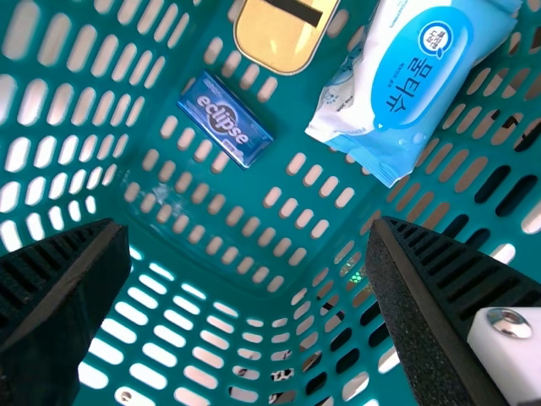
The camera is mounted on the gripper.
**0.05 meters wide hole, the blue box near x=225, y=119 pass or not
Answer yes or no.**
Yes.

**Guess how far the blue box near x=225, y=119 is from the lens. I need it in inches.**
10 inches.

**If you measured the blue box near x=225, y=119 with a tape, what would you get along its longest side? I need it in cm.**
7 centimeters.

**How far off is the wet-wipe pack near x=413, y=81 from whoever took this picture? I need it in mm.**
216 millimeters.

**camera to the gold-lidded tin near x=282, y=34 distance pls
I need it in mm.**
217 millimeters.

